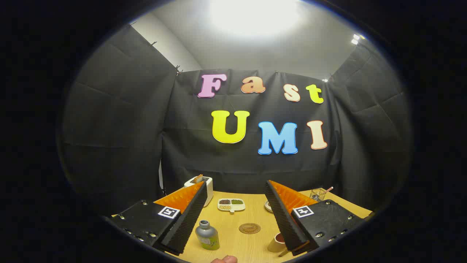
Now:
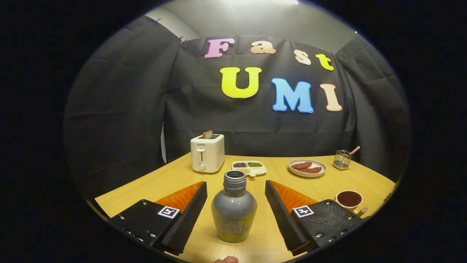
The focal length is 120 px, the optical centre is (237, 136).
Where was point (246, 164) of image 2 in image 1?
[230, 201]
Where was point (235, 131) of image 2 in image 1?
[223, 172]
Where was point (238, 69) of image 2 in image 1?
[227, 113]
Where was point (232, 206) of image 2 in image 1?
[204, 238]
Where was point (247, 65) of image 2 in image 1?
[237, 109]
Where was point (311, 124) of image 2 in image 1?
[294, 164]
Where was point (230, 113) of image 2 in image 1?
[219, 156]
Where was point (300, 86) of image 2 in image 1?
[285, 128]
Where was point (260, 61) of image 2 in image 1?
[249, 103]
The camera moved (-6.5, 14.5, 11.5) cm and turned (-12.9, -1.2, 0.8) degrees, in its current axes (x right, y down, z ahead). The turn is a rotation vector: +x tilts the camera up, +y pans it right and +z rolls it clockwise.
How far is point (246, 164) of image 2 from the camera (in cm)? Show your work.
Same point in image 1: (230, 201)
Lens distortion: too large to triangulate
Depth ~ 53.8 cm
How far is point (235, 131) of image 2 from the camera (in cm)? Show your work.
Same point in image 1: (223, 172)
Lens distortion: too large to triangulate
Depth ~ 77.5 cm
